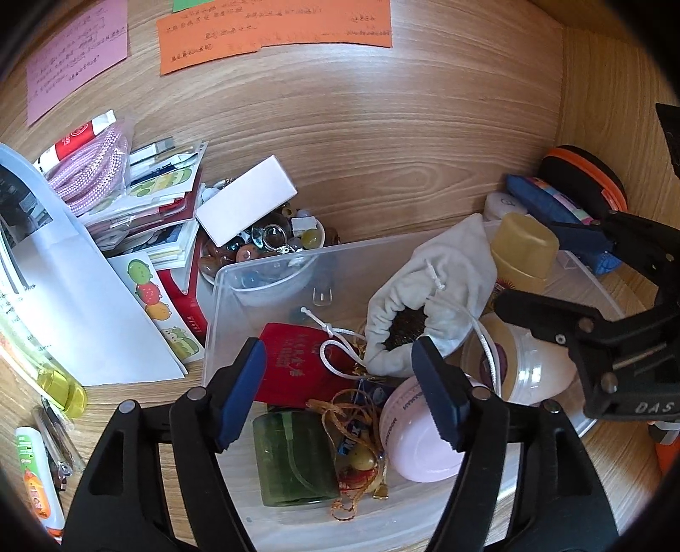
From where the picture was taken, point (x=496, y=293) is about 13cm away.
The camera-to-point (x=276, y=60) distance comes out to 16cm.
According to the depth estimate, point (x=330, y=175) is 25cm from the camera.
